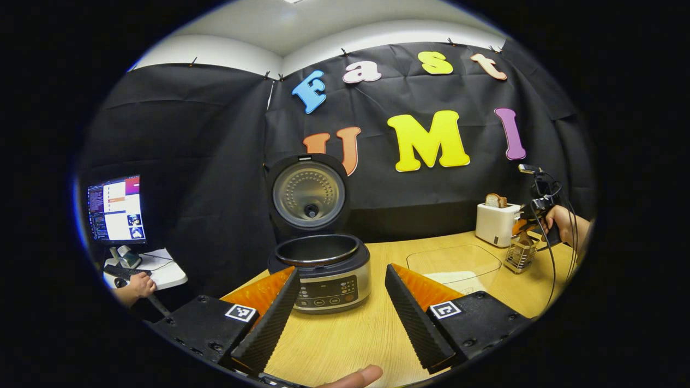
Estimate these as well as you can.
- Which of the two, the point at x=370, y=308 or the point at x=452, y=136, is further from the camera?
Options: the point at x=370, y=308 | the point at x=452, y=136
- the point at x=452, y=136
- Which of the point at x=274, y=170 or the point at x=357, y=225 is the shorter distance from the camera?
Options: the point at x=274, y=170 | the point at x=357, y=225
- the point at x=274, y=170
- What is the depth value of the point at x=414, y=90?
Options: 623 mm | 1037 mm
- 623 mm
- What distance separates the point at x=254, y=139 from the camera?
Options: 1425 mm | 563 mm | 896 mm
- 896 mm
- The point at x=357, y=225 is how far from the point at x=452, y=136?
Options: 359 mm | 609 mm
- 609 mm
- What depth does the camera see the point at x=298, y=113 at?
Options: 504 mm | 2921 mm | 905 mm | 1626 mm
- 905 mm
